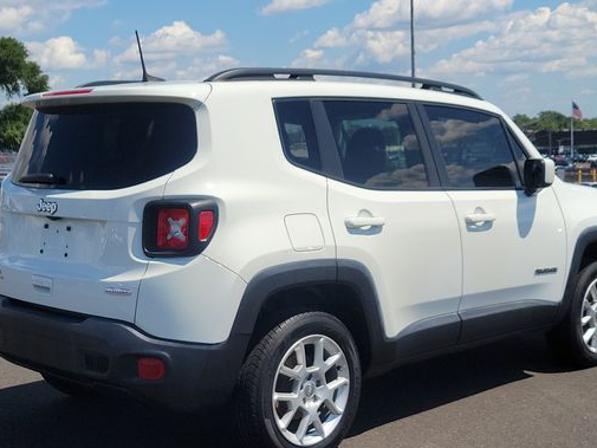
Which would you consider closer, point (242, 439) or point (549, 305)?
point (242, 439)

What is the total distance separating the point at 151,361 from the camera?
13.2 ft

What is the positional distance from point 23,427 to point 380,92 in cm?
276

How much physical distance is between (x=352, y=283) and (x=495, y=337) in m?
1.46

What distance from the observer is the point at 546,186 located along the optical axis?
5.87 m

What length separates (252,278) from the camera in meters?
4.16

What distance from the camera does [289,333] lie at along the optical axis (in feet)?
14.1

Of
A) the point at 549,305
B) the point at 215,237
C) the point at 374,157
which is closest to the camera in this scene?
the point at 215,237

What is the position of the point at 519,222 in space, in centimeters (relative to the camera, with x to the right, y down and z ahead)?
(137, -1, 569)

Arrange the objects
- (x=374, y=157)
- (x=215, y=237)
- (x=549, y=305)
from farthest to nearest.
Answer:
(x=549, y=305)
(x=374, y=157)
(x=215, y=237)

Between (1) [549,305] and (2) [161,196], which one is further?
(1) [549,305]

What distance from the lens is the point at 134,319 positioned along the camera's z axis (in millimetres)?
4079

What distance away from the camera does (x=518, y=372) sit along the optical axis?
21.1 feet

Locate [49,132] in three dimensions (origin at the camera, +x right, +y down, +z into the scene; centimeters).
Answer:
(-129, -47, 474)

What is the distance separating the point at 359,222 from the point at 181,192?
1.02 meters

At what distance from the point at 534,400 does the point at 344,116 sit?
2220mm

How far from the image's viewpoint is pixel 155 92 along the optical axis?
14.1 feet

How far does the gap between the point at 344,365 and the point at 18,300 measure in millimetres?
1713

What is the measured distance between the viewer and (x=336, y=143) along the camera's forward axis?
476 centimetres

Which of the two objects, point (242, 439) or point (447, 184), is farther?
point (447, 184)

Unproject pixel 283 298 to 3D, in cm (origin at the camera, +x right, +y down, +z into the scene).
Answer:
(-7, 36, 446)

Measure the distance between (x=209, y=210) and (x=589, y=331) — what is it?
346 cm

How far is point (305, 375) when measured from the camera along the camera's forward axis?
4.44 m
